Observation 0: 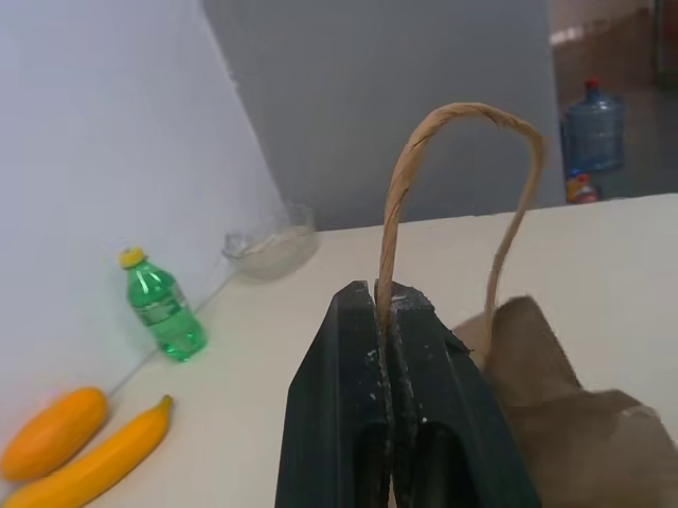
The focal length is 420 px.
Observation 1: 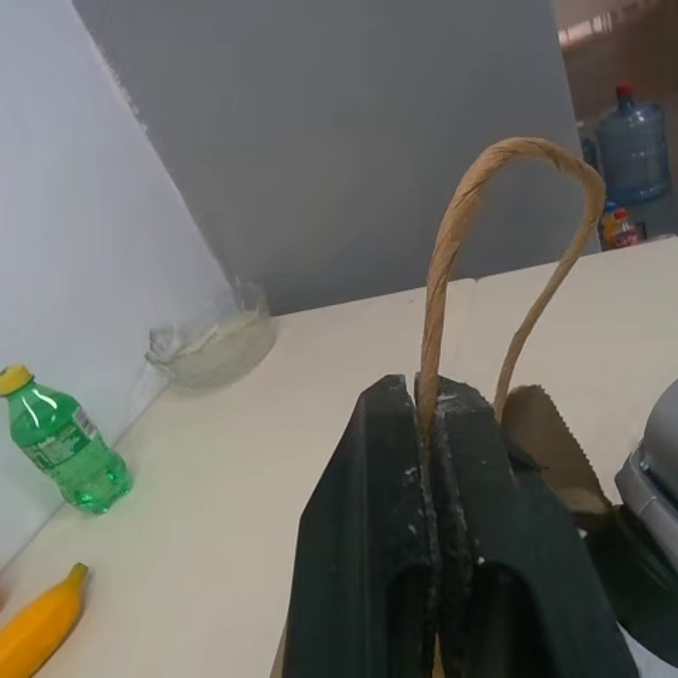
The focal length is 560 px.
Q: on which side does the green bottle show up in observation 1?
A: left
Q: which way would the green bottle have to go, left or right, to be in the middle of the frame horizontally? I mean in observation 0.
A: right
